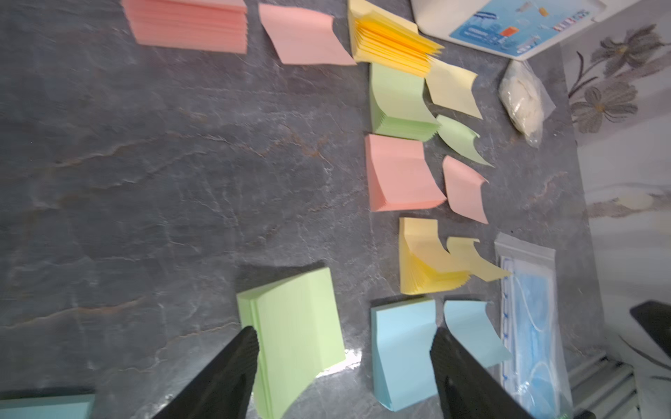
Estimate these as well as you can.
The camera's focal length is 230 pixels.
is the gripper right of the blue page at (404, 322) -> no
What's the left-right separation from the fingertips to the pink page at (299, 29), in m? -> 0.040 m to the left
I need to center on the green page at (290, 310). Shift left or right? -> left
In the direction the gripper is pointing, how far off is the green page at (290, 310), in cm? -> about 6.4 cm
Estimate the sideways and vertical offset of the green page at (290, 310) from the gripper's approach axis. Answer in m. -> 0.039 m to the left; 0.059 m down
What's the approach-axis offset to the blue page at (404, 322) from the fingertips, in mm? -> about 96 mm
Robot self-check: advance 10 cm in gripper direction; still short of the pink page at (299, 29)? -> yes
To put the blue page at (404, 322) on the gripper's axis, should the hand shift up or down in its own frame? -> down
